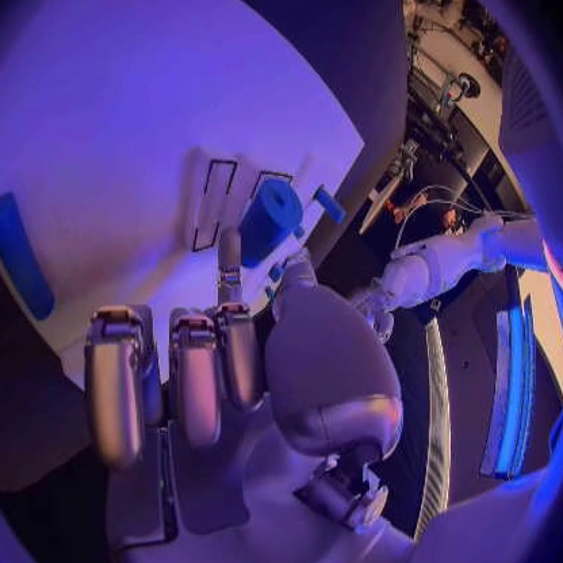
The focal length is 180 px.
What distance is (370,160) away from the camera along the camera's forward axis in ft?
1.141

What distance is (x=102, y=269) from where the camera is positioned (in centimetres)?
7.3

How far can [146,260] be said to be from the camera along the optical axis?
9.9 cm

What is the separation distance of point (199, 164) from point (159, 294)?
9.3cm

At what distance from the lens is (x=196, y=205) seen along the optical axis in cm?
9.7

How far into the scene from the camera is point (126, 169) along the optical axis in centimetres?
5.8

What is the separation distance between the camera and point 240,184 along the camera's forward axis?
10.6 centimetres

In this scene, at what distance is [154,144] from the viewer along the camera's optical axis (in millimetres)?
63

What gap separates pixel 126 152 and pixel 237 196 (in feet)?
0.227

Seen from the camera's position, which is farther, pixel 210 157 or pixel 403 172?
pixel 403 172

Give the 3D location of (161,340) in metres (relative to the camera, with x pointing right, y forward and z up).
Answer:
(-0.132, 0.171, -0.052)

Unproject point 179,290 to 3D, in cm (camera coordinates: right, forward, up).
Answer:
(-9.2, 14.8, -0.6)

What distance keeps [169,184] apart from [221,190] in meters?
0.030

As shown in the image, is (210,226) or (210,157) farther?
(210,226)

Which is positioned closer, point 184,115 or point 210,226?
point 184,115

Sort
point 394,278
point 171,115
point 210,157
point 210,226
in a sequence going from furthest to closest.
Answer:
point 394,278
point 210,226
point 210,157
point 171,115

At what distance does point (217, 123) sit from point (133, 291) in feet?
0.348

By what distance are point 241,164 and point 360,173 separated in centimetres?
35.3

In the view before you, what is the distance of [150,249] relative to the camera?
9.8 cm

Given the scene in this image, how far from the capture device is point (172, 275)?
0.425 ft

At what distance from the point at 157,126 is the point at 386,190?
1808 millimetres

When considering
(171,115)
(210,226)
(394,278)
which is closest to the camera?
(171,115)

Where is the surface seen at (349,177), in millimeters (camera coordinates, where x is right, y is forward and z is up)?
(131, 315, 156)
